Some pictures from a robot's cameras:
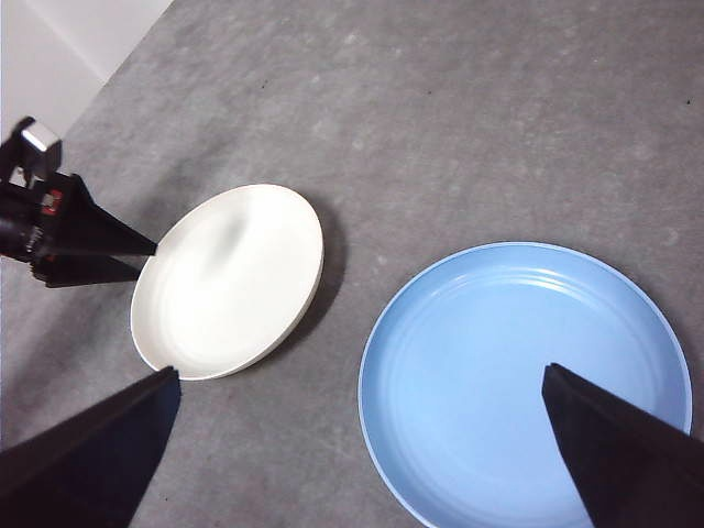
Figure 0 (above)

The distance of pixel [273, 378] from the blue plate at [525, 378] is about 0.194 m.
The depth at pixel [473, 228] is 0.407 m.
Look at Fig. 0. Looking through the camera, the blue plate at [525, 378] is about 0.330 m away.
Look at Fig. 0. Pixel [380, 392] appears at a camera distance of 0.349 m.
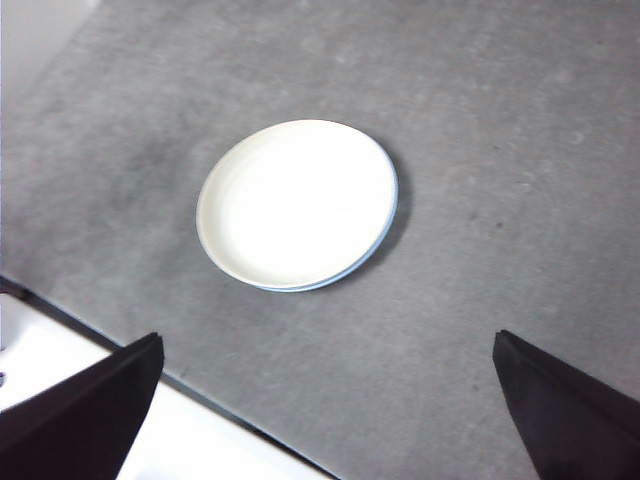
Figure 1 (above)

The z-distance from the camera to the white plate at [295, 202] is 0.482 m.
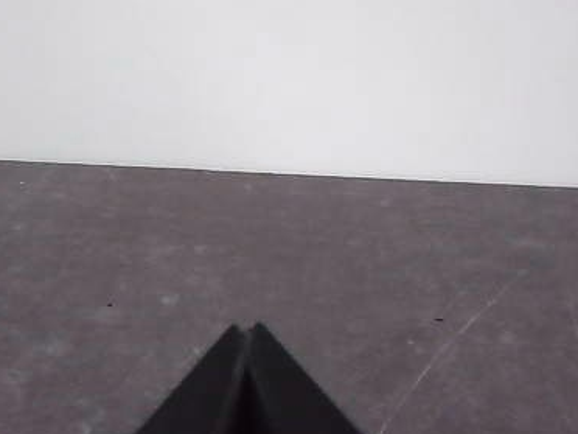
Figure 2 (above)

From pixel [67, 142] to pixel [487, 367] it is 0.475 m.
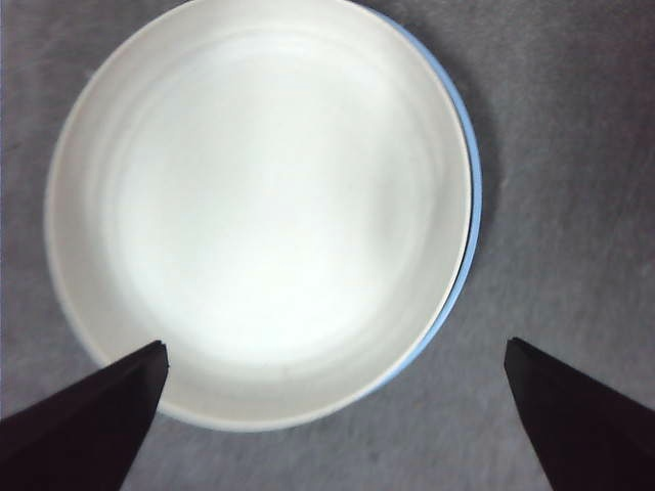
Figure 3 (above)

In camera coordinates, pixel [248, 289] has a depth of 0.247 m.
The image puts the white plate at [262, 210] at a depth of 0.248 m.
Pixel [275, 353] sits 0.239 m from the camera.
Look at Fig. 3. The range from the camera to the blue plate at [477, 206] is 0.201 m.
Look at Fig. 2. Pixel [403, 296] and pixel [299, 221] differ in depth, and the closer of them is pixel [403, 296].
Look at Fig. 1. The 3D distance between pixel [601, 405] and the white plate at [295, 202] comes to 0.415 m.
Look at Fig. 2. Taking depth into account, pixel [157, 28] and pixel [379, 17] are 0.218 m apart.
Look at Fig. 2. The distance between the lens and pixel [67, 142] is 0.718 m.
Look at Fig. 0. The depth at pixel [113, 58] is 1.314 m.
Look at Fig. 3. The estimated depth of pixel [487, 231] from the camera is 0.222 m.
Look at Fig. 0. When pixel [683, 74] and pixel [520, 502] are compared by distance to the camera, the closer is pixel [520, 502].
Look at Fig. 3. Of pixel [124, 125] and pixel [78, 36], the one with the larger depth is pixel [78, 36].
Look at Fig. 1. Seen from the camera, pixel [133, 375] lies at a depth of 0.107 m.
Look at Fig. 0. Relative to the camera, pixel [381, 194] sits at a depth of 0.461 m.
